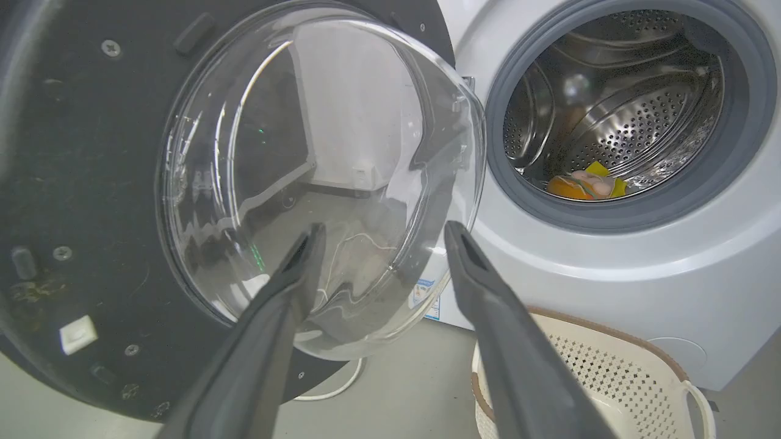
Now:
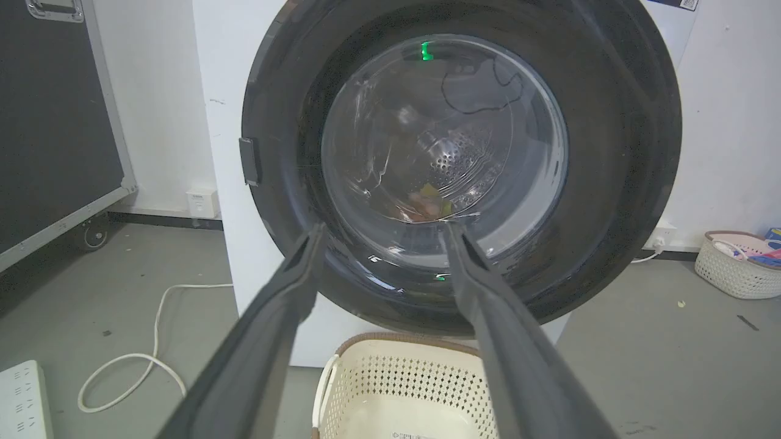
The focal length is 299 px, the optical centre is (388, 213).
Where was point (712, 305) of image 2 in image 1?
out of view
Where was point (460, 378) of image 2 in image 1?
[621, 369]
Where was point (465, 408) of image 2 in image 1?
[622, 402]
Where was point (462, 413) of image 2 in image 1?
[618, 406]
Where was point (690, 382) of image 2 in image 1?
out of view
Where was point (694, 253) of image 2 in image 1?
out of view
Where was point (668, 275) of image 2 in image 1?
out of view
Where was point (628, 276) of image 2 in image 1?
out of view
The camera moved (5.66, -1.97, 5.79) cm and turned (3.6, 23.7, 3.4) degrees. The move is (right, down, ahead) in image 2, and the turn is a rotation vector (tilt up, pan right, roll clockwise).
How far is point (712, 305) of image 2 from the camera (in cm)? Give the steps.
Match in image 1: out of view, so can't triangulate
Depth by eye ≈ 90.1 cm
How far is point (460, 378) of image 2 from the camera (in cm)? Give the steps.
Match in image 1: (621, 369)
Lens distortion: too large to triangulate
Depth by eye ≈ 55.6 cm
